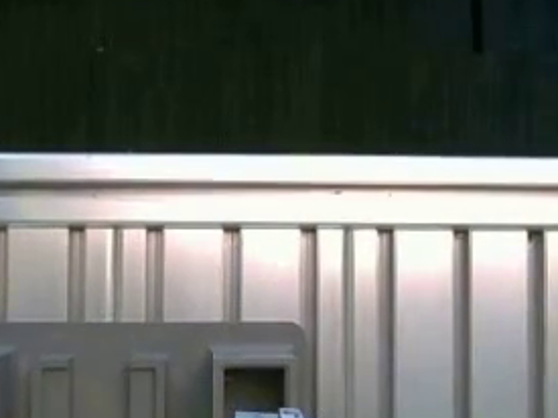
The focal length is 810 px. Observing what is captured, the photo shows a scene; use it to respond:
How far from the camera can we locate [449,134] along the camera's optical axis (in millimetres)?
1255

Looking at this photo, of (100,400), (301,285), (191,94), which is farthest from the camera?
(191,94)

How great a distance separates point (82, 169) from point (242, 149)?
821 mm

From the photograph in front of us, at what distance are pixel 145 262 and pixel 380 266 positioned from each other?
12.2cm

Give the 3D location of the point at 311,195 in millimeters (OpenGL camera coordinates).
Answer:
(16, 6, -419)

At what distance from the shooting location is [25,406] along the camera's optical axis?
1.268 ft

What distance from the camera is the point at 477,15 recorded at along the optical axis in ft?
4.193

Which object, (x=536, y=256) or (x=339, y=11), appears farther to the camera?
(x=339, y=11)

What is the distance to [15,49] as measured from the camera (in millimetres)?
1217

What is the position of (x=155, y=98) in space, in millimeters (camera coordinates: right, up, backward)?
(-188, 166, -1224)

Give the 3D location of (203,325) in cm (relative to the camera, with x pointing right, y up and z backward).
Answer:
(-3.8, -5.9, -40.0)

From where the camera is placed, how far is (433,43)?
126.6 centimetres

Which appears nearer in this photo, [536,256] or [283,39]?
[536,256]

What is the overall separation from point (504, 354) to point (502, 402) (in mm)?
25

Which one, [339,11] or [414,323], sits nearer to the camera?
[414,323]

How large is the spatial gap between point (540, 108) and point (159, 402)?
103.1cm

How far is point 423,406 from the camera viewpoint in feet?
1.359

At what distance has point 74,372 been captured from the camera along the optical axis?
1.278 ft

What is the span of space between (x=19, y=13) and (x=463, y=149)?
70.9 cm

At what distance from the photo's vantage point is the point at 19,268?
403 millimetres

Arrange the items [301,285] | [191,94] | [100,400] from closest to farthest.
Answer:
[100,400]
[301,285]
[191,94]

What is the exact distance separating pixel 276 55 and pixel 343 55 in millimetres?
103

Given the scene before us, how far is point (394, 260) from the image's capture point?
1.380 feet
